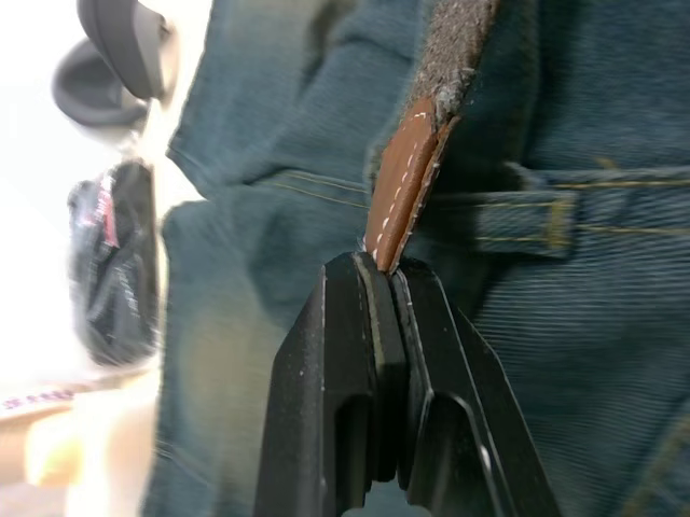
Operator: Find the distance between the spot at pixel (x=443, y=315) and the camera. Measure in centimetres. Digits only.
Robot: 6.7
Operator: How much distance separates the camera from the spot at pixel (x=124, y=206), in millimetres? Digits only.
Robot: 391
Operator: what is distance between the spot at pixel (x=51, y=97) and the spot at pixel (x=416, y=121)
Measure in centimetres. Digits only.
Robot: 60.7
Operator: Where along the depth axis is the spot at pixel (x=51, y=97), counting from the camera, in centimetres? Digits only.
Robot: 52.2
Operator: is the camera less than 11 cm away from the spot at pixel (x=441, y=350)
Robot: yes
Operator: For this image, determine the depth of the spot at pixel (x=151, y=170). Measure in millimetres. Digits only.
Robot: 390
